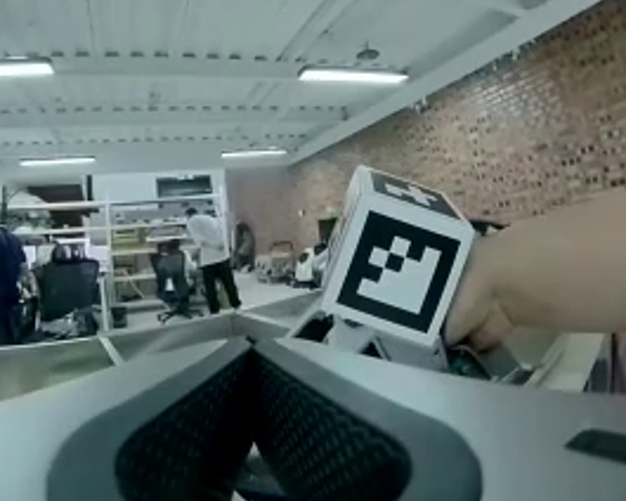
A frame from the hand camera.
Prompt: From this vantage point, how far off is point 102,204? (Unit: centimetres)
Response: The distance between the lens and point 102,204 is 398.7 cm.

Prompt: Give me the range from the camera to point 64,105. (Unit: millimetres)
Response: Looking through the camera, point 64,105 is about 3265 mm away.

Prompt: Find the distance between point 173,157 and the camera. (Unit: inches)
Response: Point 173,157 is at a depth of 169.3 in.

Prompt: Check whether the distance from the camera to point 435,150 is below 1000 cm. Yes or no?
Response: yes

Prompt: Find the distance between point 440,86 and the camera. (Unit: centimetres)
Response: Measured from the camera, point 440,86 is 389.2 cm away.

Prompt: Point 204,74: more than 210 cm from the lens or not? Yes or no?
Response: yes

